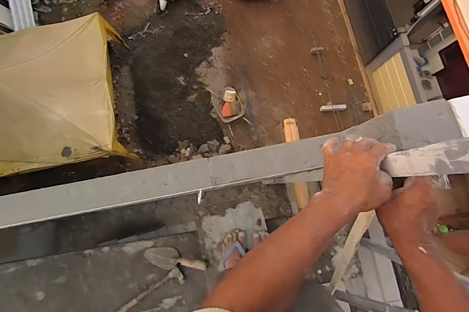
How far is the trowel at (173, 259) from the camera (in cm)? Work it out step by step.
Edges: (145, 258), (204, 261)
Real size ≈ 26.3 cm
Size in the image = √((204 − 145)² + (261 − 258)²) = 59 px
Focal length ≈ 270 px
Distance from the camera = focal length × real size ÷ size in the image = 270 × 26.3 ÷ 59 = 120.4 cm
